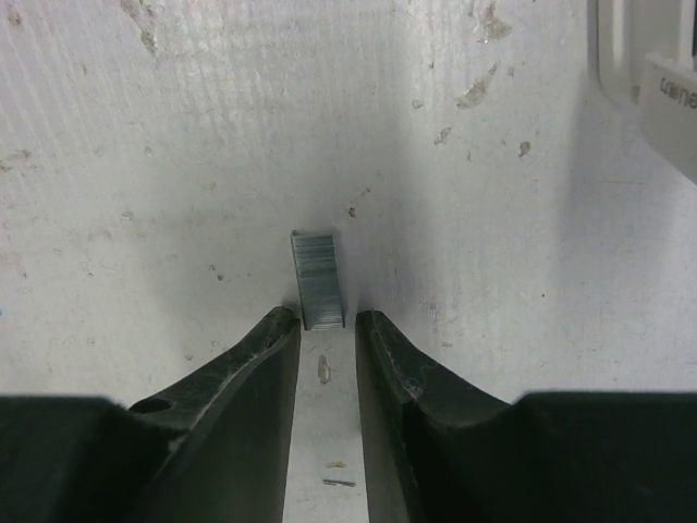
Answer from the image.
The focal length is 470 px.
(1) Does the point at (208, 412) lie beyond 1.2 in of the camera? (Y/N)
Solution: Y
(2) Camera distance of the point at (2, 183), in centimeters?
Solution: About 13.6 cm
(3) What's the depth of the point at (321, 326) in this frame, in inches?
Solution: About 6.0 in
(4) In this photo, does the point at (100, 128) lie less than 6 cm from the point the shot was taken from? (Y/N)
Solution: N
